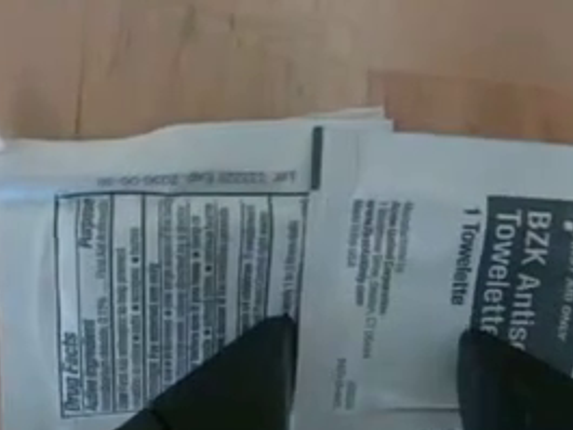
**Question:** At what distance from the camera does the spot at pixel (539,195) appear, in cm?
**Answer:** 10.9

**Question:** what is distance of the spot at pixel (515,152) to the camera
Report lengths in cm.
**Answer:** 10.7

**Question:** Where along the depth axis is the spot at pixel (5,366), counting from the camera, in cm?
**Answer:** 10.3

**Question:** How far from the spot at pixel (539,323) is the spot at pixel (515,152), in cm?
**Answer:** 2.8

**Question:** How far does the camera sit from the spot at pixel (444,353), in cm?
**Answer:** 11.1

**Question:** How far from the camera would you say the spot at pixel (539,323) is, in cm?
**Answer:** 11.2

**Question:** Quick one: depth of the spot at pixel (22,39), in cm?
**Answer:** 9.6

